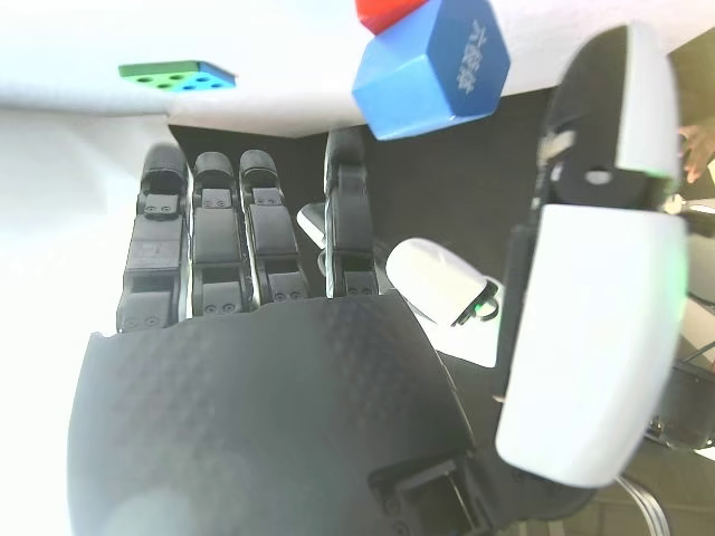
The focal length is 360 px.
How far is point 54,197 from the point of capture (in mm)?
287

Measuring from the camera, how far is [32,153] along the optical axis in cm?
28.2

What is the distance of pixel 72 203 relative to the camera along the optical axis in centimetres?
29.8

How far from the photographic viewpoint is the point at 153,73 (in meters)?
0.240

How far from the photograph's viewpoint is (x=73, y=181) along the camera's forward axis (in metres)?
0.300

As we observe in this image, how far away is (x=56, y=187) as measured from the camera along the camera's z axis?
0.290m

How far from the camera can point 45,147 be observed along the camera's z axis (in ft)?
0.951
